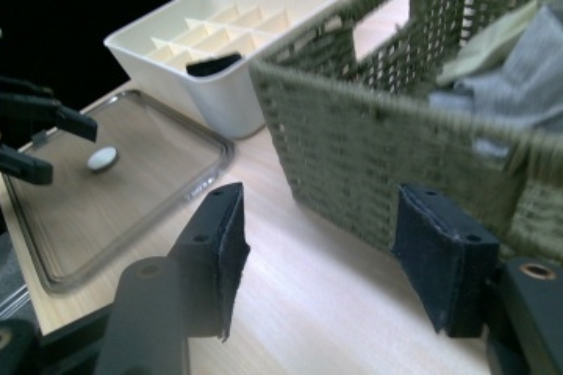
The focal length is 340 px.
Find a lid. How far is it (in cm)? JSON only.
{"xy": [85, 214], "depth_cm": 33.3}
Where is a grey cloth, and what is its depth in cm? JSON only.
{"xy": [526, 94], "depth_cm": 23.9}
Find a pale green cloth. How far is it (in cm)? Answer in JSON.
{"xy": [509, 27], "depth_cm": 28.2}
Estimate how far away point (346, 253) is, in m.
0.23
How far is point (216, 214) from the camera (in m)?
0.08
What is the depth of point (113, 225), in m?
0.31
